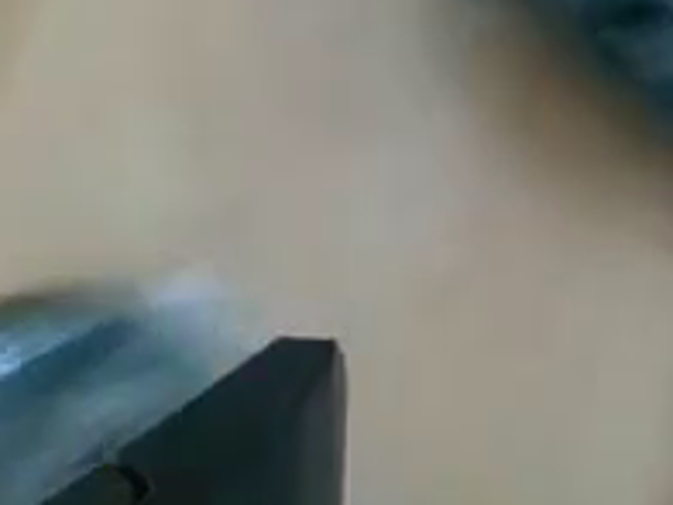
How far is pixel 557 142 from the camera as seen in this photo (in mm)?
192

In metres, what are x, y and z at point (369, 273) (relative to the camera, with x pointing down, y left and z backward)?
(0.003, -0.006, -0.185)

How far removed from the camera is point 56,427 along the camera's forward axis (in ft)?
0.554

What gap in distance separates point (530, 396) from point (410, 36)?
0.072 metres

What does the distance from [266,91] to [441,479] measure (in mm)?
76

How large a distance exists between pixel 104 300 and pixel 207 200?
0.078 feet

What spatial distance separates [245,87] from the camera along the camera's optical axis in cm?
20.2

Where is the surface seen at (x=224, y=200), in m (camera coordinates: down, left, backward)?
(-0.009, 0.019, -0.193)

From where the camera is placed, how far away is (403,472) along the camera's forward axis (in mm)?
171

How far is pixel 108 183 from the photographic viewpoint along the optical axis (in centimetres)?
19.6

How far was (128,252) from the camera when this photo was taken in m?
0.190

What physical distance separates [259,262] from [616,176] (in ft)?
0.206

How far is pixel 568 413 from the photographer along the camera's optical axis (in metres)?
0.172

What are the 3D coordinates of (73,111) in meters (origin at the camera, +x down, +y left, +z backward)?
(-0.025, 0.046, -0.202)

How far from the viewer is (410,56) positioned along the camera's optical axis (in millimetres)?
203

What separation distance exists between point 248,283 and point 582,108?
0.066 m

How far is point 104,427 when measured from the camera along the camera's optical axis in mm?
169

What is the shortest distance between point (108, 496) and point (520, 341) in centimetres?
11.4
